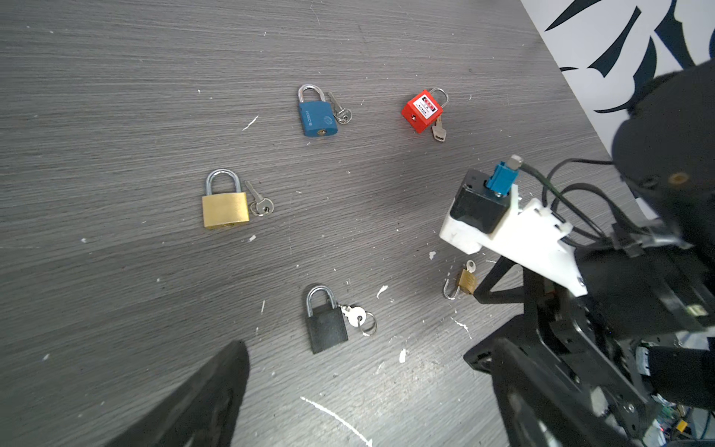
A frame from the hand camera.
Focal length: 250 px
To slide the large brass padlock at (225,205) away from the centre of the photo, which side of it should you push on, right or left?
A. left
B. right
B.

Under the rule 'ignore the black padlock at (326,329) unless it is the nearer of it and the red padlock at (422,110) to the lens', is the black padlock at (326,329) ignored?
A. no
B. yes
A.

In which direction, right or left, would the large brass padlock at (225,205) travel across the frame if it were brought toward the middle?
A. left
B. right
B.

